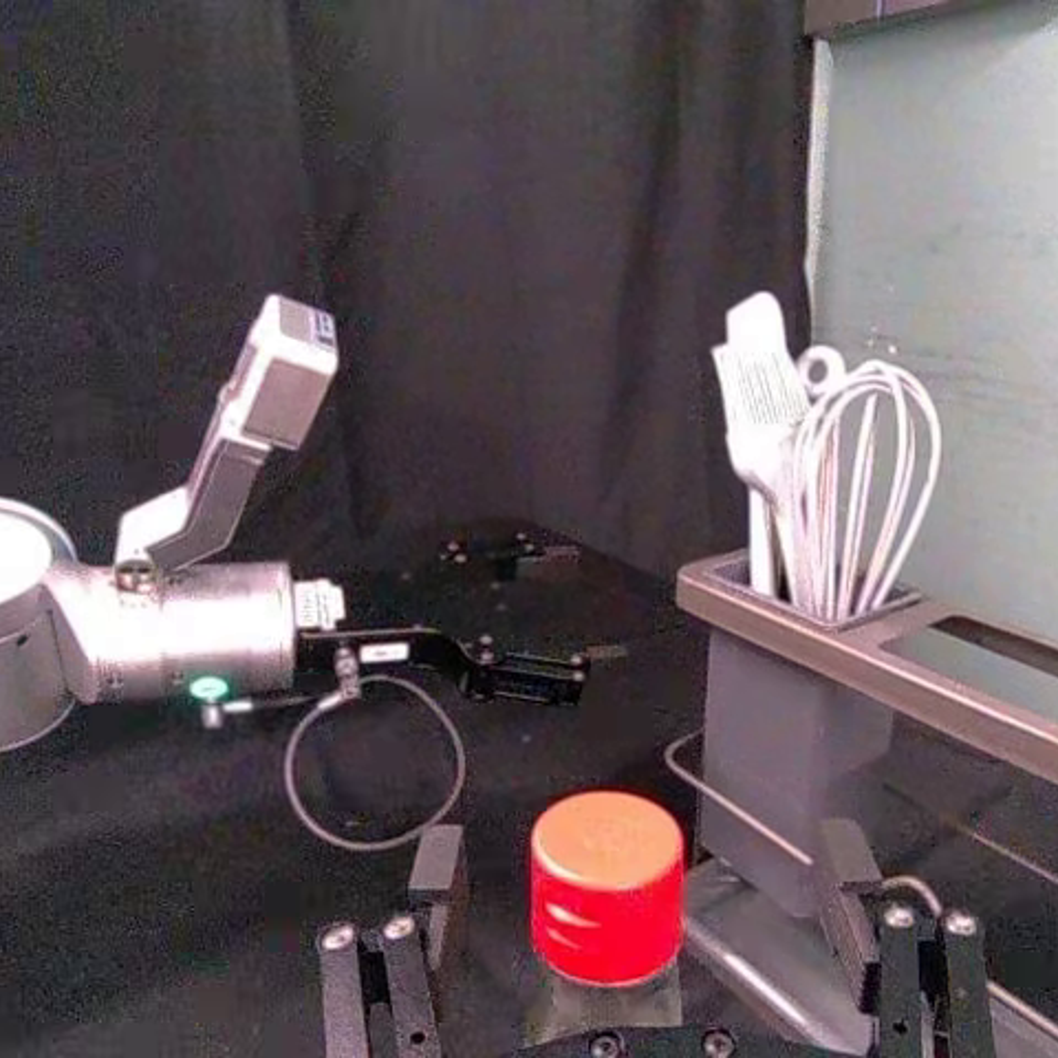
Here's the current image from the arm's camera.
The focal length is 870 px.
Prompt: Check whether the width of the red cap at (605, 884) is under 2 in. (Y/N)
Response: Y.

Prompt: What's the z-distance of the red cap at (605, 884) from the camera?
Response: 15.1 cm.

